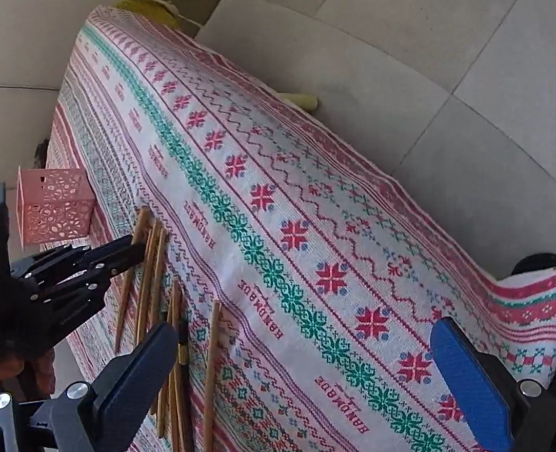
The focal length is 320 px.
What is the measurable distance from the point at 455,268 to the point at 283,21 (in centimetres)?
56.6

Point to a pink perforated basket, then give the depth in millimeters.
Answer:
(56, 210), 313 millimeters

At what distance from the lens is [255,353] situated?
0.597ft

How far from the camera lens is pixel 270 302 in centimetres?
17.0

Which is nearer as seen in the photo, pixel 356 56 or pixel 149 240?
pixel 149 240

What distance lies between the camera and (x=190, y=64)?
0.263m

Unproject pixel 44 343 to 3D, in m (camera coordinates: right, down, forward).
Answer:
(-0.171, 0.081, 0.171)

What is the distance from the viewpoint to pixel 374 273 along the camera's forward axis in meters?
0.137

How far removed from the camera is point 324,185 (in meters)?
0.167

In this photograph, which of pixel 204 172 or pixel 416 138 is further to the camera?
pixel 416 138

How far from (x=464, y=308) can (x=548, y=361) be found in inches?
2.34

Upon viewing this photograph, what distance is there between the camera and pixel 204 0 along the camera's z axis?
0.670 m

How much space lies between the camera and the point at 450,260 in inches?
6.92

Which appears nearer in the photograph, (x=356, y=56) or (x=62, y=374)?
(x=356, y=56)

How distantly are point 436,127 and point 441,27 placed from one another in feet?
0.533

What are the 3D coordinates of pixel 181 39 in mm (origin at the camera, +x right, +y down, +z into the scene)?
(-146, -273, 393)

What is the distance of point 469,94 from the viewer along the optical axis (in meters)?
0.348

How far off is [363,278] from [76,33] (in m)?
1.087
